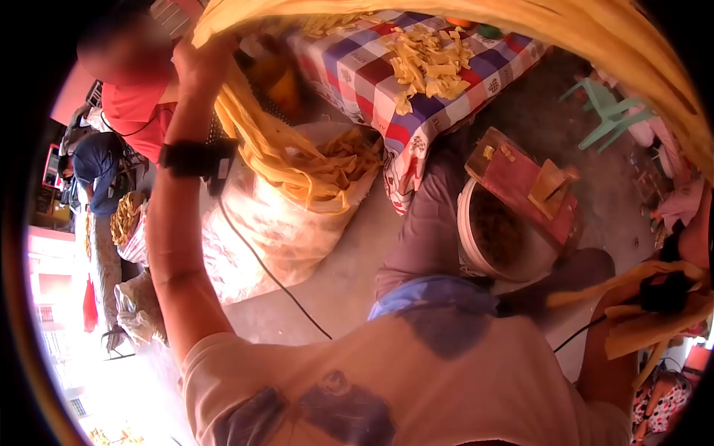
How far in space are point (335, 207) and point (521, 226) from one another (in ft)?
2.042

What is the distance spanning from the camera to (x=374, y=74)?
1.413ft

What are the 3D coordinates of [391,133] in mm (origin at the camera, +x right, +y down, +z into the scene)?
(34, -273, 549)

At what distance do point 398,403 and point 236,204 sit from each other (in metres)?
0.703

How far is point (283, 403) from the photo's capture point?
0.406 feet

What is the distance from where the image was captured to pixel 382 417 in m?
0.128

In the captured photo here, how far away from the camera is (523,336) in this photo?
0.217m

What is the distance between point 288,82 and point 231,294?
2.939 ft

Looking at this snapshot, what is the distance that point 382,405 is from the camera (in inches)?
5.47

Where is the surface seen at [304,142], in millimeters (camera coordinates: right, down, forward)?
(-161, -211, 453)

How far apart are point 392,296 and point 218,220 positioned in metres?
0.666

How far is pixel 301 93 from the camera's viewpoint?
2.620 ft

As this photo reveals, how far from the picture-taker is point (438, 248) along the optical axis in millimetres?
520

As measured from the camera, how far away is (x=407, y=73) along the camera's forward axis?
410mm

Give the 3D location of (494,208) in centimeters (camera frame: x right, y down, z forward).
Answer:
(40.7, -10.8, 72.4)

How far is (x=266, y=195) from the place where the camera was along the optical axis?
0.520 m

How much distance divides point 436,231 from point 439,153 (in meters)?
0.209

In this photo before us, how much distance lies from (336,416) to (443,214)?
48.4 centimetres
